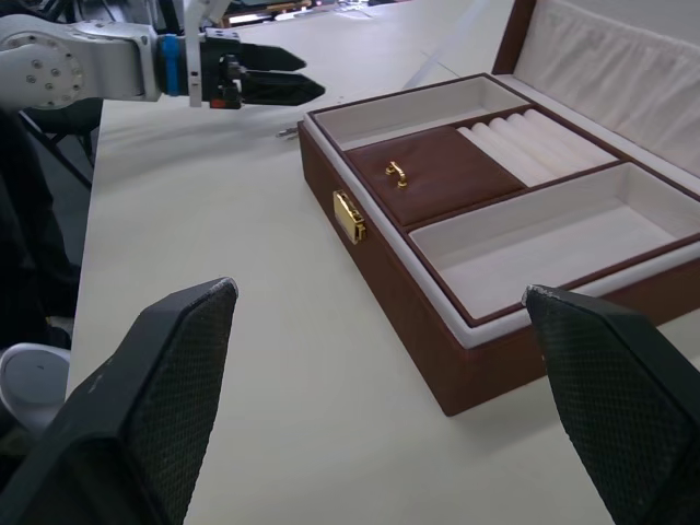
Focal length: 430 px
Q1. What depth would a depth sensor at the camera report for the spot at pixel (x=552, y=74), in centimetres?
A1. 32.1

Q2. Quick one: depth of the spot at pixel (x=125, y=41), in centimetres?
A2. 33.4

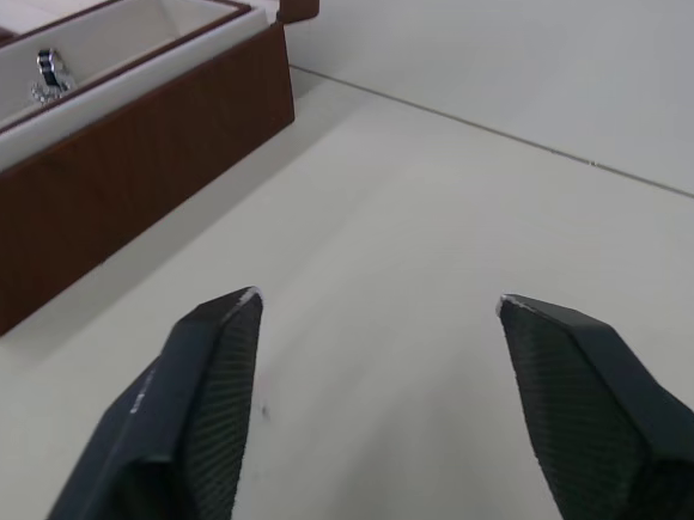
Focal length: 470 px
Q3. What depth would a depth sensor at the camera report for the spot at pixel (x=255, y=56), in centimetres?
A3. 21.2

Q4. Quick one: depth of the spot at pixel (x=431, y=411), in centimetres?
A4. 12.6

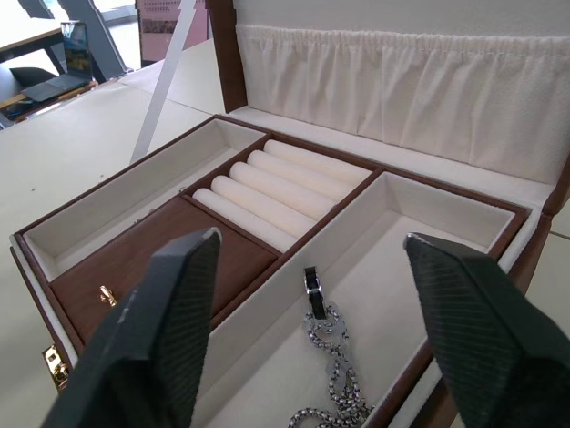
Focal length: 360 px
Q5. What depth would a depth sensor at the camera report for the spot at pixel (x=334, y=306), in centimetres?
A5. 15.7

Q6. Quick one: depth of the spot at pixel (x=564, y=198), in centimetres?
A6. 14.0

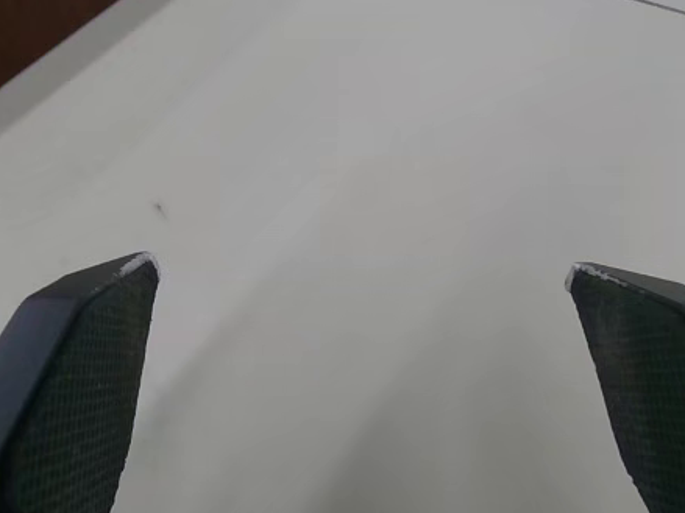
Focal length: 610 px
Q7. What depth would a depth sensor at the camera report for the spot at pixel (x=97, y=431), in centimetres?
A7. 7.4

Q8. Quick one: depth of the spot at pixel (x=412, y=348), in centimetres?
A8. 14.9

